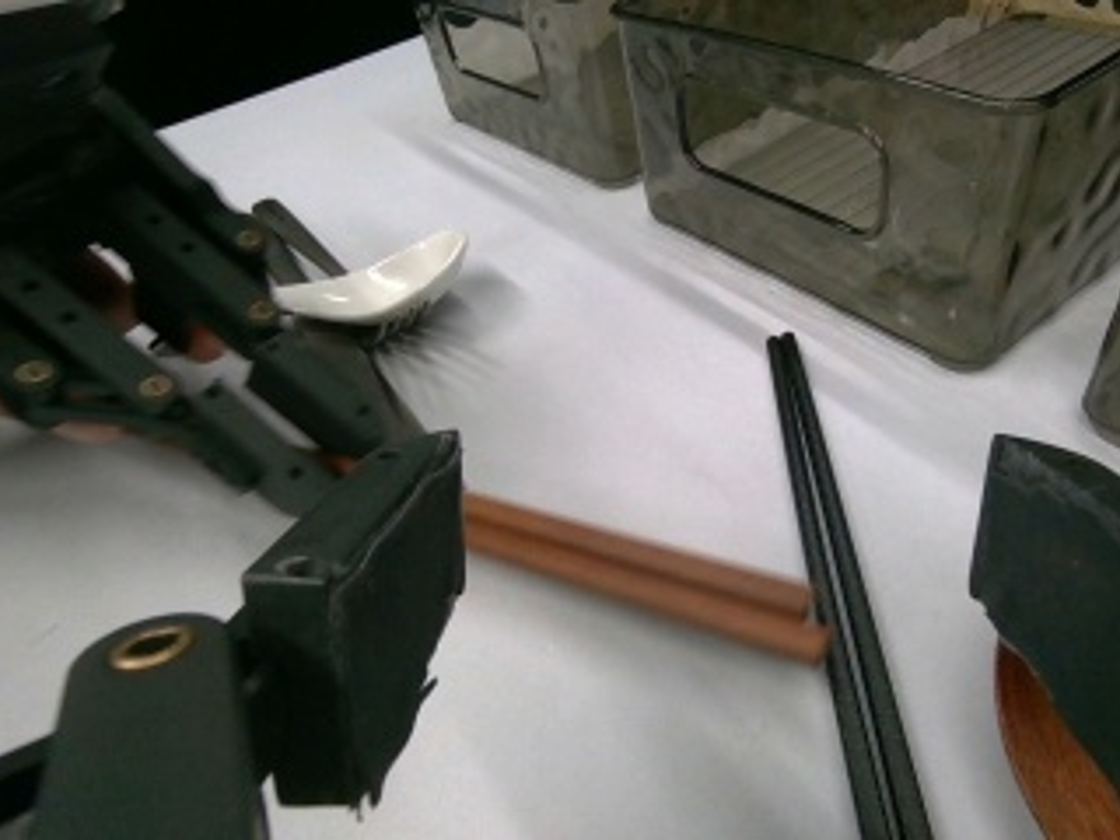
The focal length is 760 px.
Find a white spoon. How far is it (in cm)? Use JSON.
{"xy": [383, 292], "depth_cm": 26.7}
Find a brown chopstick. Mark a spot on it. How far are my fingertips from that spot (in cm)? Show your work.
Where the fingertips would meet: at (703, 479), depth ≈ 11.2 cm
Brown chopstick: at (677, 586), depth ≈ 16.8 cm
Ahead = object depth - fingertip depth = 16.8 - 11.2 = 5.6 cm
Right of the fingertips ≈ -0.1 cm
Down from the fingertips ≈ 2.8 cm
Straight-line distance = sqrt(ahead^2 + right^2 + down^2) = sqrt(5.6^2 + (-0.1)^2 + 2.8^2) = 6.3 cm
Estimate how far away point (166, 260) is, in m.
0.192
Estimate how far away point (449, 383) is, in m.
0.245
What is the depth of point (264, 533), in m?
0.211
